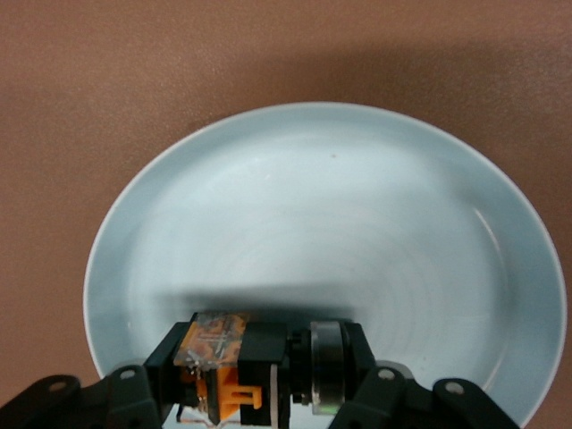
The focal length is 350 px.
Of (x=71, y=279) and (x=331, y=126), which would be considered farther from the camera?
(x=71, y=279)

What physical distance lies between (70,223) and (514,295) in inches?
7.30

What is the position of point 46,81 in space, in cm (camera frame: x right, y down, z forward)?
(-9.1, -5.2, 13.0)

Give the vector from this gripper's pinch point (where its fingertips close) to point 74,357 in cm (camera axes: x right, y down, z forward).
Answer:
(-9.6, 0.7, 0.7)

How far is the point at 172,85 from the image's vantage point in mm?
128

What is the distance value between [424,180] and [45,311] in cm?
17.9

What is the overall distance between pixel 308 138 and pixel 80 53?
3.53 inches

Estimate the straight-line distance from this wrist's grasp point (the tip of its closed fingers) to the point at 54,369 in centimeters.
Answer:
11.0

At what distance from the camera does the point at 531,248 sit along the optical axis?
0.125m

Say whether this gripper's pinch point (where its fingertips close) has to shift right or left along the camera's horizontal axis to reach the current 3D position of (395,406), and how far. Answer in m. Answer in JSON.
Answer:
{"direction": "right", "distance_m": 0.040}

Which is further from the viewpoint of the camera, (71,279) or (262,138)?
(71,279)

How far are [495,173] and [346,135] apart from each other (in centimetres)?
5.1

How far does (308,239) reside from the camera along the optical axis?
138 mm

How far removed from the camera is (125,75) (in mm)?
127

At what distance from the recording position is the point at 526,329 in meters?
0.136

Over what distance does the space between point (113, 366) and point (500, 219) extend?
0.547 ft

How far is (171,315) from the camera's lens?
154 mm

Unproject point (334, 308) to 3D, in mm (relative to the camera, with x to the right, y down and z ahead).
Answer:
(20, 39, 148)

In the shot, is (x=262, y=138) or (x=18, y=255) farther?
(x=18, y=255)

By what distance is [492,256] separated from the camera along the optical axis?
13.2 cm

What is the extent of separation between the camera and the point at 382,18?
117mm

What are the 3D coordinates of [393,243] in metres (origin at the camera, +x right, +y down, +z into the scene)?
(0.041, 0.010, 0.136)

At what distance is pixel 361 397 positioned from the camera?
0.311ft

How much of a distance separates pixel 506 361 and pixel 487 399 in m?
0.056
